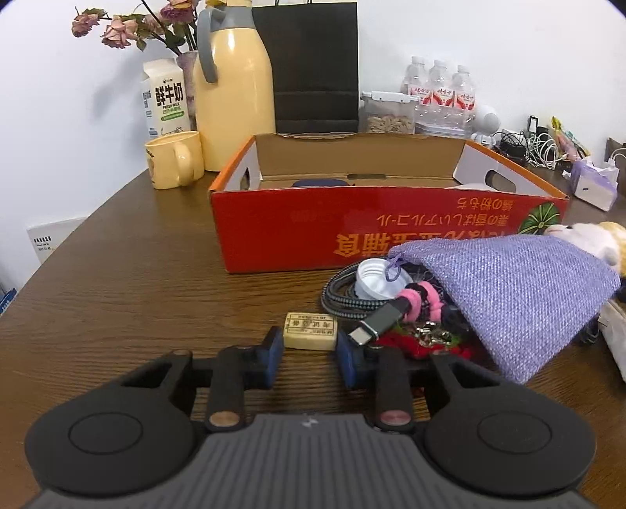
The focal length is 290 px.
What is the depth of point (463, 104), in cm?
57.3
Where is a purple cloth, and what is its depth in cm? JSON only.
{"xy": [527, 292], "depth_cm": 12.0}
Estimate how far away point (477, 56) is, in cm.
53.7
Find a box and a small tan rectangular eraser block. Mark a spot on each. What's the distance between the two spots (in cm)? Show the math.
Box: pixel (401, 195), depth ~ 19.4 cm
Small tan rectangular eraser block: pixel (305, 331), depth ~ 16.0 cm
Difference in the image plane ~ 10.8 cm
Depth difference = 19.4 - 16.0 = 3.4 cm
Straight-line distance = sqrt(difference in the image plane**2 + depth difference**2) = sqrt(10.8**2 + 3.4**2) = 11.3 cm
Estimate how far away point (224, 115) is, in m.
0.411
